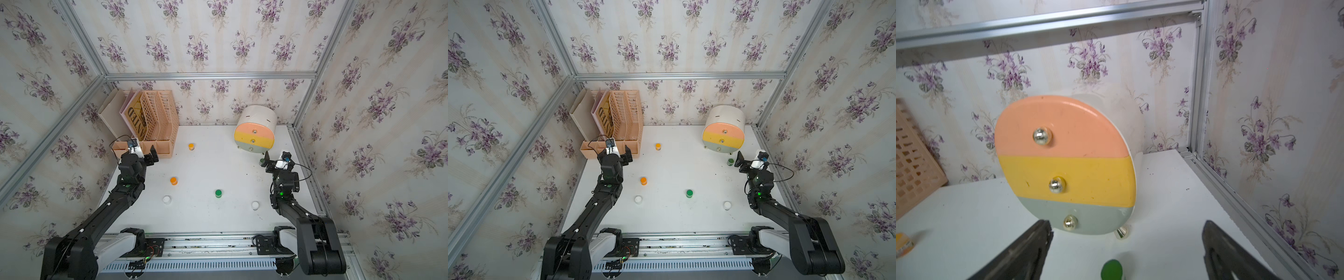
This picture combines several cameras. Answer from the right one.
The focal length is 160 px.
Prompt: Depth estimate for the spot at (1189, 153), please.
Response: 0.552 meters

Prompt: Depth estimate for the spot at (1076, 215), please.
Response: 0.268 meters

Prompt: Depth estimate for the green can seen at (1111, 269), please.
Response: 0.224 meters

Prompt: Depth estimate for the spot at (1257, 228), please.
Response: 0.321 meters

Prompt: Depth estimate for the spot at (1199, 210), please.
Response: 0.329 meters

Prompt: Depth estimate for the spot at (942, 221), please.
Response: 0.382 meters

